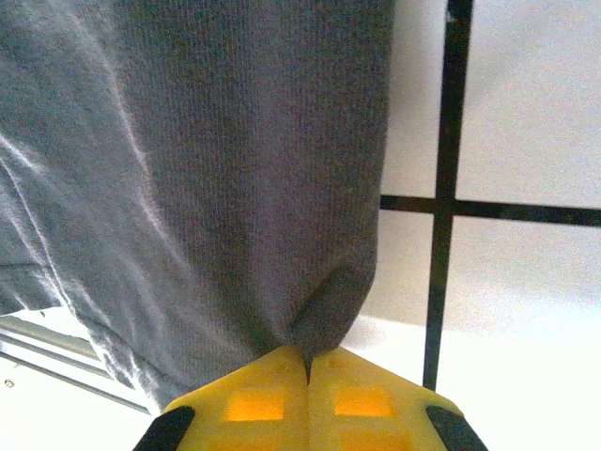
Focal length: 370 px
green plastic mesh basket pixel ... No green plastic mesh basket visible
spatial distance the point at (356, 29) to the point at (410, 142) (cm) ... 2.3
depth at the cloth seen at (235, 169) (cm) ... 8.1
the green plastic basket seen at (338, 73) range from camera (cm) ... No green plastic basket in view
